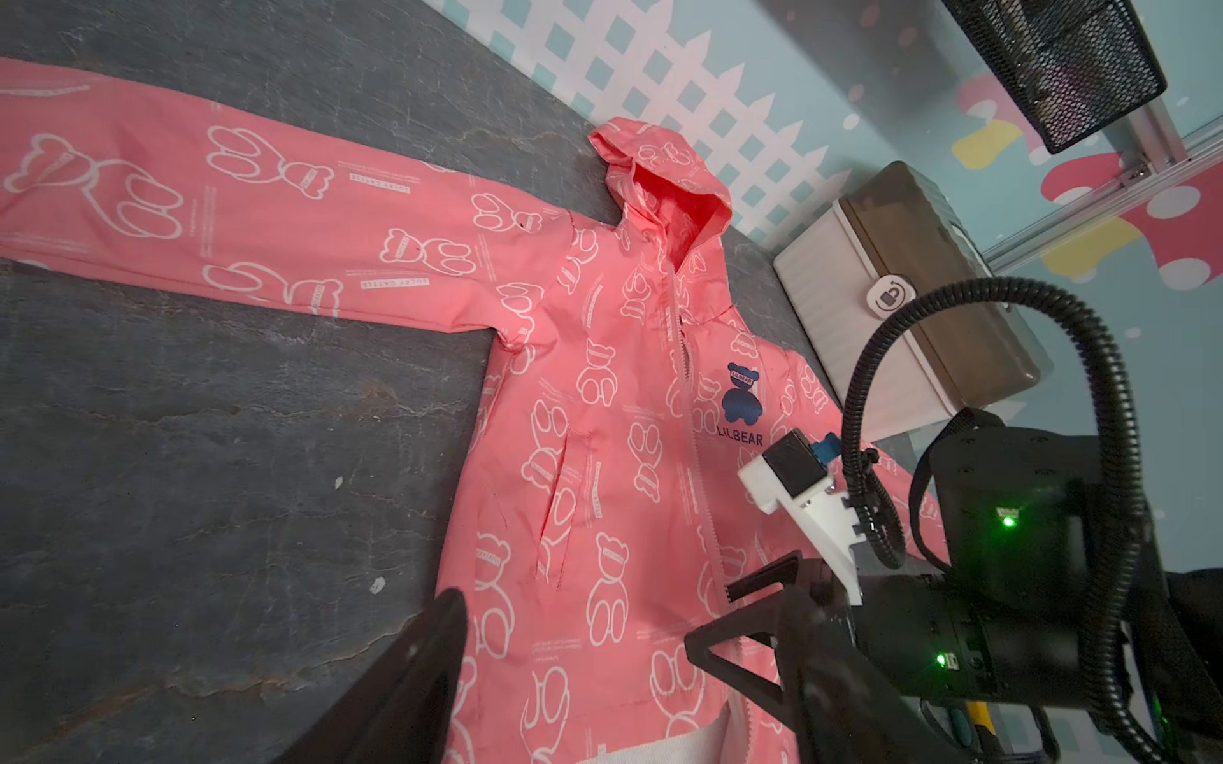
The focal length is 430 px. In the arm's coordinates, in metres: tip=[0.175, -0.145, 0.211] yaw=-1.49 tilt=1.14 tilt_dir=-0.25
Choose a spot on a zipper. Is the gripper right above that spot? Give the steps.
Zipper: pixel (693, 450)
Going straight down, the gripper lands at: (404, 645)
Offset right in the picture ≈ 0.218 m
Offset up in the picture ≈ 0.151 m
Picture right, in the arm's axes = (cos(yaw), sin(yaw)) = (cos(-1.49), sin(-1.49)) = (0.081, -0.997)
Picture up, in the arm's axes = (-sin(yaw), cos(yaw)) = (0.997, 0.081)
Move = offset right × picture right + offset up × picture up = 0.218 × (0.081, -0.997) + 0.151 × (0.997, 0.081) = (0.168, -0.205) m
Target = tip + move = (0.175, -0.145) + (0.168, -0.205) = (0.343, -0.350) m
Distance to move = √(0.168² + (-0.205)²) = 0.265 m
Lined up (within 0.02 m)? 0.265 ≥ 0.02, so no
